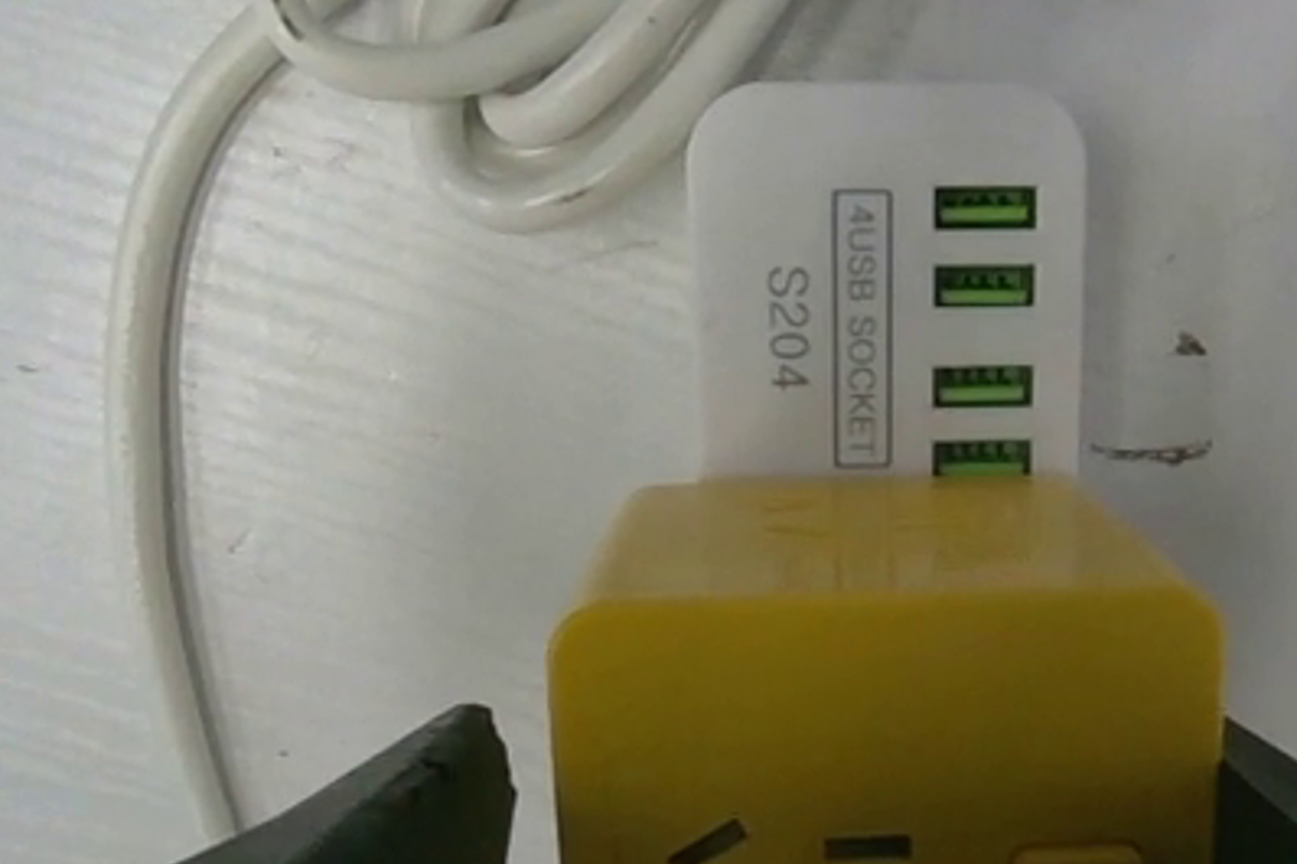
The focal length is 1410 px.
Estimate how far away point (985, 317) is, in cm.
17.5
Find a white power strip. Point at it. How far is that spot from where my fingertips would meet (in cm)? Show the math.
Where the fingertips would meet: pixel (834, 736), depth ≈ 14.9 cm
White power strip: pixel (888, 193), depth ≈ 17.3 cm
Ahead = object depth - fingertip depth = 17.3 - 14.9 = 2.4 cm
Right of the fingertips ≈ 0.6 cm
Down from the fingertips ≈ -6.4 cm
Distance = √(ahead² + right² + down²) = √(2.4² + 0.6² + (-6.4)²) = 6.9 cm
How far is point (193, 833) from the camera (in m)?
0.22
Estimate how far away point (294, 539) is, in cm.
21.1
